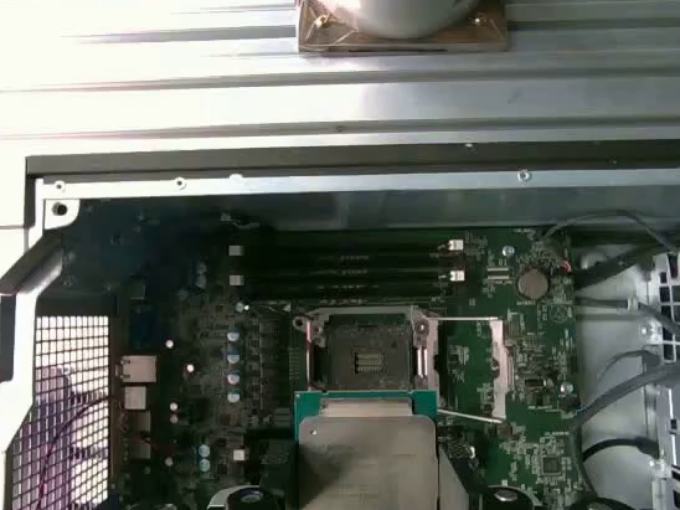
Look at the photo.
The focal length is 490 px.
* **z offset the cpu cover at (474, 365) from the spot at pixel (596, 171) (centimetres):** 13.8
* **viewer distance to the spot at pixel (183, 253) (centimetres):** 34.7
* **the spot at pixel (529, 41) z-depth (centimetres):** 38.4
* **the spot at pixel (596, 171) ↔ the spot at pixel (183, 253) distance (centimetres):** 26.2
* **the spot at pixel (65, 255) observed depth (centimetres):** 21.9
* **the spot at pixel (326, 22) depth from viewpoint (centimetres):** 37.8
* **the spot at pixel (446, 362) distance from viewpoint (centimetres):** 33.6
